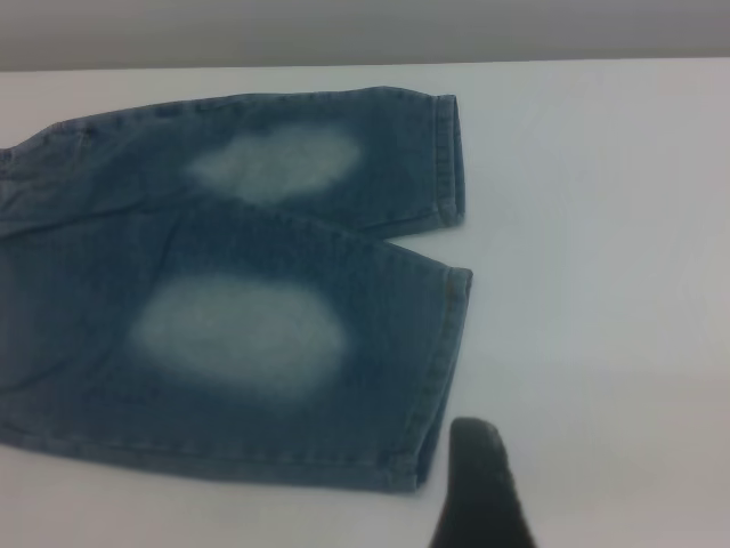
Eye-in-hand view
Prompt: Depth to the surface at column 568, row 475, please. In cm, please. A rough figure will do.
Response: 45 cm

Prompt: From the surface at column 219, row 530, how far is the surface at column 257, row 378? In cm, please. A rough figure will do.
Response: 11 cm

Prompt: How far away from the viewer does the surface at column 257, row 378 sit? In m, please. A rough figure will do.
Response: 0.52 m

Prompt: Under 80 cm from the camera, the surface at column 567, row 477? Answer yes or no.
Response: Yes

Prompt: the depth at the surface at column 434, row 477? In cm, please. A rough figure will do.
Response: 45 cm

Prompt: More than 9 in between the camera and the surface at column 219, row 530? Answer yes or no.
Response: Yes

